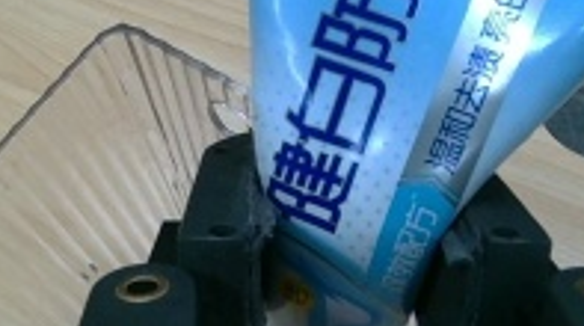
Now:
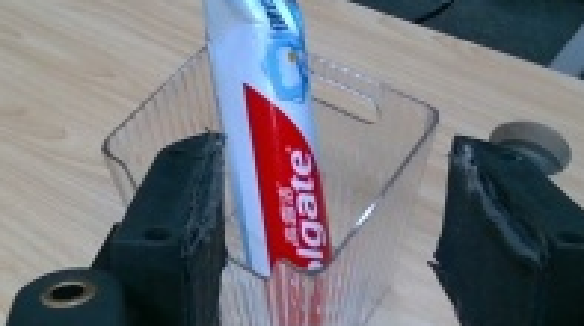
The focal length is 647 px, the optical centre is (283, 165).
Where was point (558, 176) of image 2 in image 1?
out of view
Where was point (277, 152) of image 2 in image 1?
hidden
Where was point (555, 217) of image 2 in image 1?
on the gripper
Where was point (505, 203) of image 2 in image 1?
on the gripper
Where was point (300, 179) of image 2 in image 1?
out of view
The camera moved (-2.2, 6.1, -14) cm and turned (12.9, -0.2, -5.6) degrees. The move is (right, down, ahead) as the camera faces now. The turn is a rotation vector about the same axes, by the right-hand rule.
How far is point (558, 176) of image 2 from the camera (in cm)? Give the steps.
Match in image 1: out of view, so can't triangulate
Depth by eye ≈ 38.5 cm
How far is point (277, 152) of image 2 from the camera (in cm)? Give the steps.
Match in image 1: hidden, so can't triangulate
Depth by eye ≈ 26.7 cm
